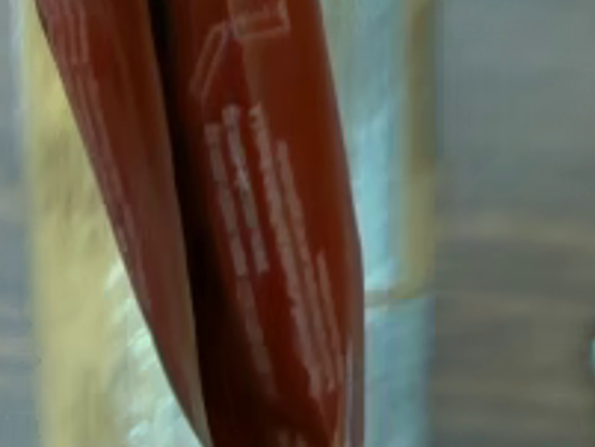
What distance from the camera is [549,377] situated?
228 millimetres

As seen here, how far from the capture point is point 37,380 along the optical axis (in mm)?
228

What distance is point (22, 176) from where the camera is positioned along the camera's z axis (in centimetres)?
21.8

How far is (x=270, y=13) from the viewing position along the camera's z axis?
0.252ft

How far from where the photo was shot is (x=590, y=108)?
21.5 cm

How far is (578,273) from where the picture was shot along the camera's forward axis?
223 millimetres

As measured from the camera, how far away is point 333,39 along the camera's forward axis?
0.177 meters

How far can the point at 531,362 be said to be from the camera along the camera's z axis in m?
0.227
